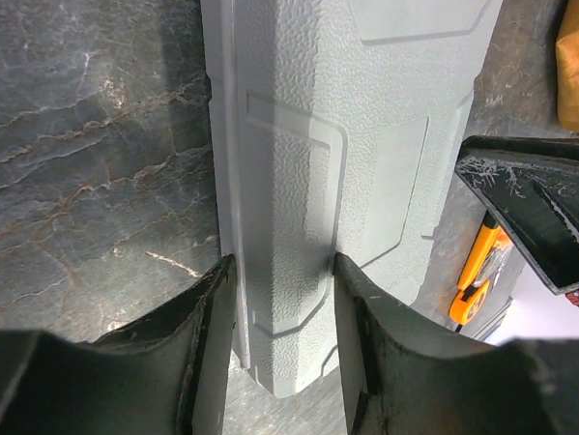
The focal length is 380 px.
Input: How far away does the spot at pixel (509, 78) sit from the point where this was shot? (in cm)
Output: ~30.5 cm
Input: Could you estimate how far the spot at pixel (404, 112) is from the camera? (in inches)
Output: ~5.2 in
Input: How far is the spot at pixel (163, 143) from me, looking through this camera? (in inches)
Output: ~5.2 in
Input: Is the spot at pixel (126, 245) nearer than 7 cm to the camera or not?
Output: no
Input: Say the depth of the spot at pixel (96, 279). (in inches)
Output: ~5.4 in
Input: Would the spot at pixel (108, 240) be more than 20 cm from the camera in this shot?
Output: no
